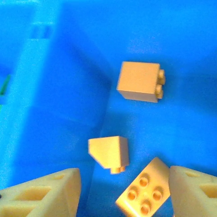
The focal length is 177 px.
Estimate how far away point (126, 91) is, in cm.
17.9
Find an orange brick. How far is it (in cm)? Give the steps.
Location: (145, 191)
Edges: (134, 180), (162, 204)
Span in pixels = √((162 − 134)² + (204 − 180)²) = 37 px
Real span ≈ 3.1 cm
Depth = focal length × real span ÷ span in pixels = 177 × 3.1 ÷ 37 = 14.8 cm
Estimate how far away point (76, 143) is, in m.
0.16
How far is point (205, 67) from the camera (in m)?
0.16
